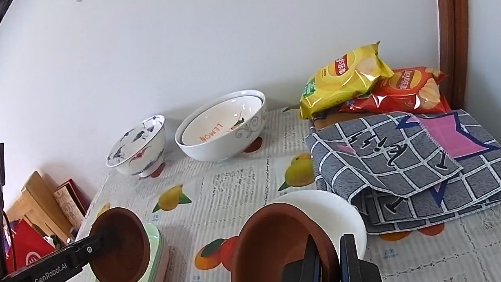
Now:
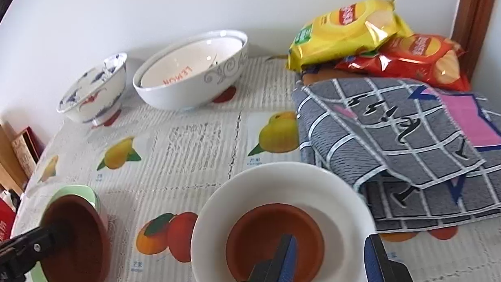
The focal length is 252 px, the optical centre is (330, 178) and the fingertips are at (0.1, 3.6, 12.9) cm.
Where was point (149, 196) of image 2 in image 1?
[202, 227]
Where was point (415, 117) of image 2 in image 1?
[402, 143]
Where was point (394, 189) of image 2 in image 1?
[386, 201]
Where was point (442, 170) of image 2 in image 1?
[424, 181]
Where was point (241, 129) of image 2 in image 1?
[270, 171]
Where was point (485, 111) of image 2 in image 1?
[463, 126]
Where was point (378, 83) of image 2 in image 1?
[370, 121]
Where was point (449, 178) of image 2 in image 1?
[429, 186]
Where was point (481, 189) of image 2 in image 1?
[460, 191]
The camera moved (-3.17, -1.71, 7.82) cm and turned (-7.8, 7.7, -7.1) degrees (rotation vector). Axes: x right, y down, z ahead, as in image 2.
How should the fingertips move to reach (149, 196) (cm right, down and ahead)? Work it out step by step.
In image 1: (202, 227)
Lens distortion: too large to triangulate
Depth by eye ≈ 23.2 cm
Right of the camera ≈ -20.5 cm
Down from the camera ≈ 2.0 cm
Offset = (right, down, depth) - fingertips = (-20.5, 2.0, 23.2) - (0.1, 3.6, 12.9) = (-20.6, -1.6, 10.3) cm
Between the fingers? no
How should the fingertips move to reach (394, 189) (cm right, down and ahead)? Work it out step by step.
In image 1: (386, 201)
Lens distortion: small
Corrected for the turn = (386, 201) rotated by (7.8, -7.7, 7.1) degrees = (350, 171)
Parallax in x = 350 - 394 = -44 px
Pixels from centre = 350 - 330 = 20 px
Depth = (focal length × move right - pixels from centre × move ahead) / parallax = (252 × (-3.17) - 20 × 7.82) / (-44) = (-798.84 - 156.4) / (-44) = -955.24 / (-44) = 21.7 cm
Right of the camera = (x - centre x) × depth / focal length = (394 - 330) × 21.7 / 252 = 5.5 cm
Down from the camera = (y - centre y) × depth / focal length = (189 - 178) × 21.7 / 252 = 0.9 cm
Offset = (right, down, depth) - fingertips = (5.5, 0.9, 21.7) - (0.1, 3.6, 12.9) = (5.4, -2.7, 8.8) cm
Between the fingers? no
